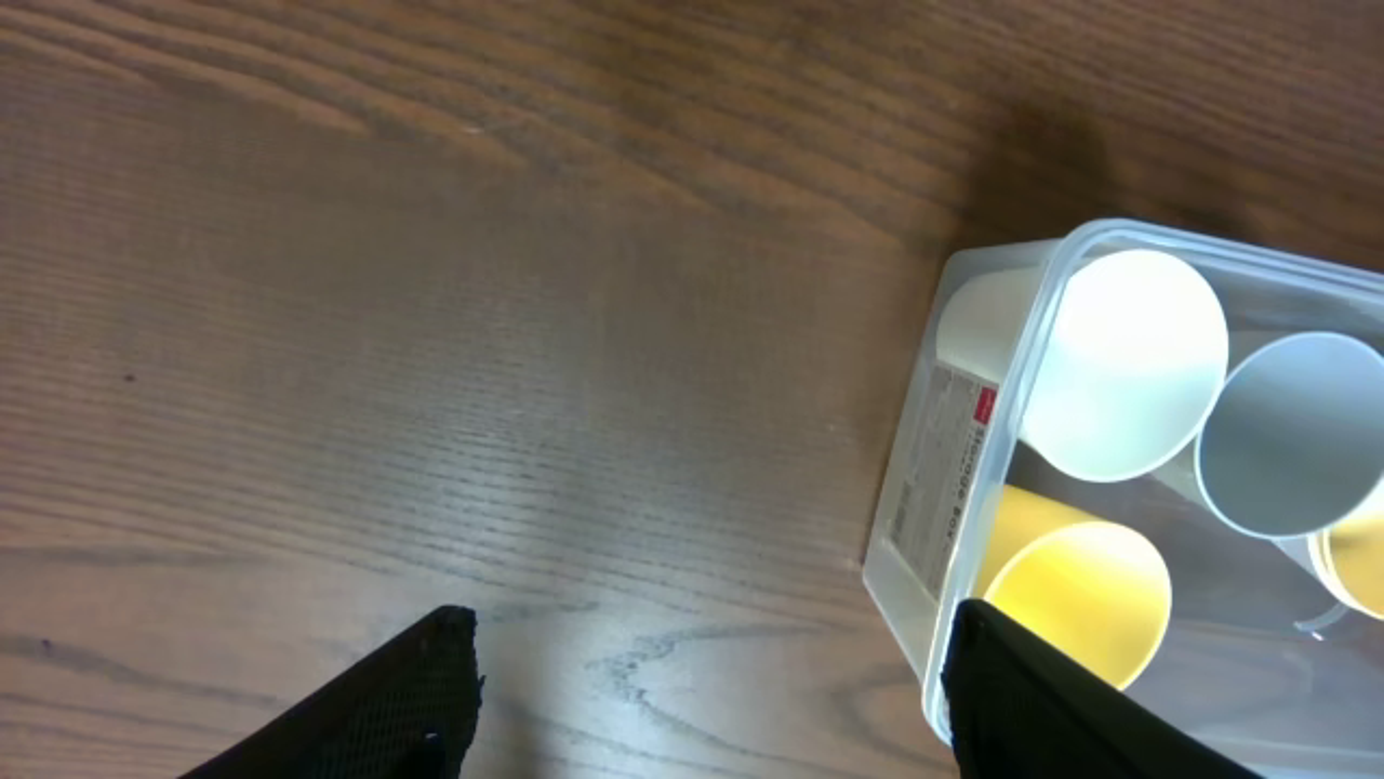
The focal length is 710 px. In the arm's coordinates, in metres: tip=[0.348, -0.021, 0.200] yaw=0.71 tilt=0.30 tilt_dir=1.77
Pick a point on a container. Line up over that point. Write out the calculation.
Container: pixel (1261, 678)
Going straight down, the gripper lands at: (619, 377)
Offset right in the image ~ 0.349 m
Offset up in the image ~ -0.174 m
Image right, in the arm's axes = (cos(yaw), sin(yaw)) = (cos(0.71), sin(0.71)) = (0.758, 0.652)
Image up, in the arm's axes = (-sin(yaw), cos(yaw)) = (-0.652, 0.758)
Move = offset right * image right + offset up * image up = 0.349 * (0.758, 0.652) + (-0.174) * (-0.652, 0.758) = (0.378, 0.096) m
Goal = tip + move = (0.348, -0.021) + (0.378, 0.096) = (0.726, 0.075) m
Length of the move = sqrt(0.378**2 + 0.096**2) = 0.390 m
Lined up before the move (within 0.02 m)? 0.390 >= 0.02, so no
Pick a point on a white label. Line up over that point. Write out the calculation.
White label: pixel (959, 403)
Going straight down, the gripper lands at: (619, 377)
Offset right in the image ~ 0.122 m
Offset up in the image ~ -0.002 m
Image right, in the arm's axes = (cos(yaw), sin(yaw)) = (cos(0.71), sin(0.71)) = (0.758, 0.652)
Image up, in the arm's axes = (-sin(yaw), cos(yaw)) = (-0.652, 0.758)
Move = offset right * image right + offset up * image up = 0.122 * (0.758, 0.652) + (-0.002) * (-0.652, 0.758) = (0.094, 0.078) m
Goal = tip + move = (0.348, -0.021) + (0.094, 0.078) = (0.442, 0.057) m
Length of the move = sqrt(0.094**2 + 0.078**2) = 0.122 m
Lined up before the move (within 0.02 m)? 0.122 >= 0.02, so no
